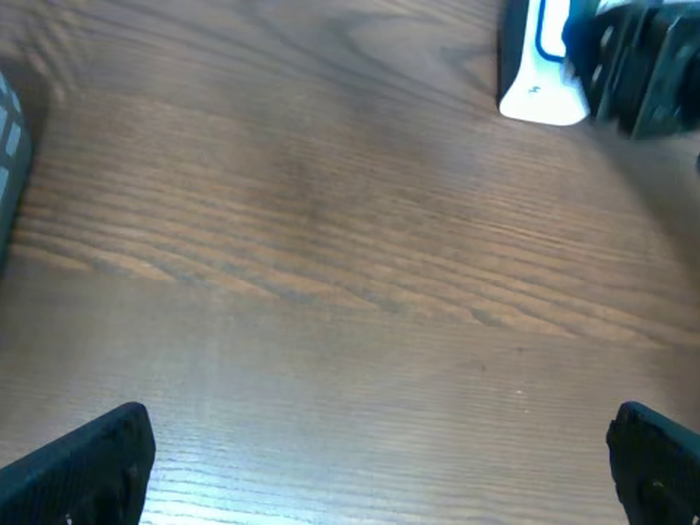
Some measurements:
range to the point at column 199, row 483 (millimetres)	346
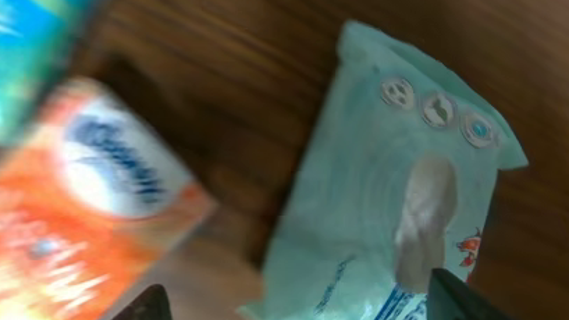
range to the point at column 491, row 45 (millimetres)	196
